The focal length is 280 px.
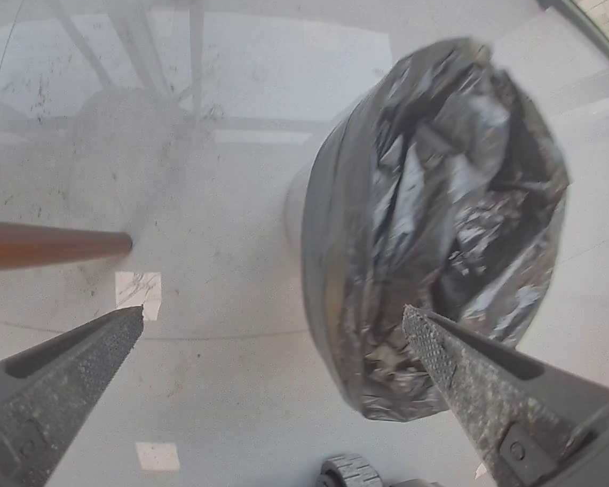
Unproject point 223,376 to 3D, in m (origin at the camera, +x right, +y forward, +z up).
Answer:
(-0.106, 0.373, -0.190)

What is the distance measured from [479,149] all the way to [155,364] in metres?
0.419

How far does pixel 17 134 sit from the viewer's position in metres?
0.240

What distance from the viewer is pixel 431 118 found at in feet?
0.441

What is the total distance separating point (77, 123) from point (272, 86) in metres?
0.282

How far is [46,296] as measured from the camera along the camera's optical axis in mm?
285

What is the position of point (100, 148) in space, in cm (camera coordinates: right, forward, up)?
(-26.4, 28.6, 11.4)

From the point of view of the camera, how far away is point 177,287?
34.1cm

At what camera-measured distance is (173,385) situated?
35.3 cm

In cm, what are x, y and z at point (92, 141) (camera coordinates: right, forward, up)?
(-27.7, 28.1, 12.3)

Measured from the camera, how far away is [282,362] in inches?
15.64

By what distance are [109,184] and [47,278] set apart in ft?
0.525

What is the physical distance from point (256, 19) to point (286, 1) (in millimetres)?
67

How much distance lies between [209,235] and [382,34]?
446 mm

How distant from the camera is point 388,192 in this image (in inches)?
5.19

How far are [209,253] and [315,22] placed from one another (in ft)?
1.294

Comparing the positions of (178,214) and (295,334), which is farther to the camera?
(295,334)

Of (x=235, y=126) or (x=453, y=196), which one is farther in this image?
(x=235, y=126)

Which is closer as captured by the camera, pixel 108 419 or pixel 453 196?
pixel 453 196

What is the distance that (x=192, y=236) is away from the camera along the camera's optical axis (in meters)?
0.339

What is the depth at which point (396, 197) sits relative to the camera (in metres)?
0.132
